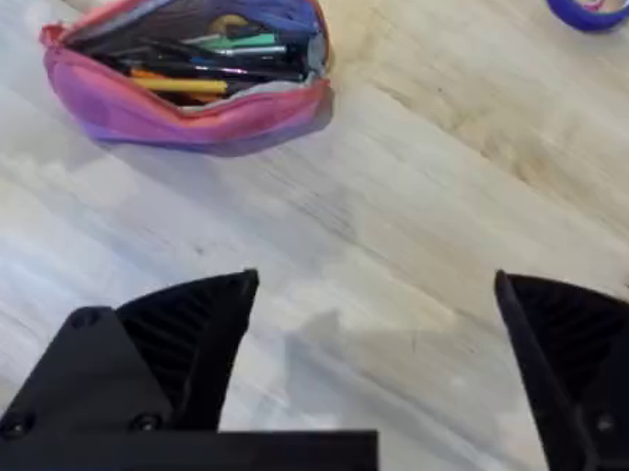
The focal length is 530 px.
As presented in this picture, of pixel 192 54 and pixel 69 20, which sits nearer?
pixel 192 54

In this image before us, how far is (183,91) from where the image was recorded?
44.5cm

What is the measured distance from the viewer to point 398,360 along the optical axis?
1.484ft

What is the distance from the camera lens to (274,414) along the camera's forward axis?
0.45 meters

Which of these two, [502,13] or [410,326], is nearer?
[410,326]

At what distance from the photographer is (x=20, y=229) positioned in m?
0.48

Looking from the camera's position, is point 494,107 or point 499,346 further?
point 494,107

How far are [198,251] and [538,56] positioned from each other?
0.37m

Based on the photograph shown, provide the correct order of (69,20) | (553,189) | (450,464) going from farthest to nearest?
1. (69,20)
2. (553,189)
3. (450,464)

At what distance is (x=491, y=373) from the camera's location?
0.45 metres

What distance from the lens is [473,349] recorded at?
45.2 centimetres

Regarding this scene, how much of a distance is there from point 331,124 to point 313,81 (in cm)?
6.0

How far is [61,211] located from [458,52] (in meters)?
0.38

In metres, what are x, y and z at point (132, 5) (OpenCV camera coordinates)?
(-0.128, -0.164, 0.391)

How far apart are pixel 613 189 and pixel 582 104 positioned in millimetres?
87

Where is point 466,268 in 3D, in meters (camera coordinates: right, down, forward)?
(0.137, 0.030, 0.462)

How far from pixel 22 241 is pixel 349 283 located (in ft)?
0.92

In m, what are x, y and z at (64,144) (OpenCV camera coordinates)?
(-0.216, -0.079, 0.486)

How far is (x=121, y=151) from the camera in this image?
1.587 ft

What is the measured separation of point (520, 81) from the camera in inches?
19.09

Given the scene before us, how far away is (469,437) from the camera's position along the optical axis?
0.44 metres

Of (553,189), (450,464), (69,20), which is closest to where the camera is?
(450,464)

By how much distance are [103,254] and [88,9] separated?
225 millimetres
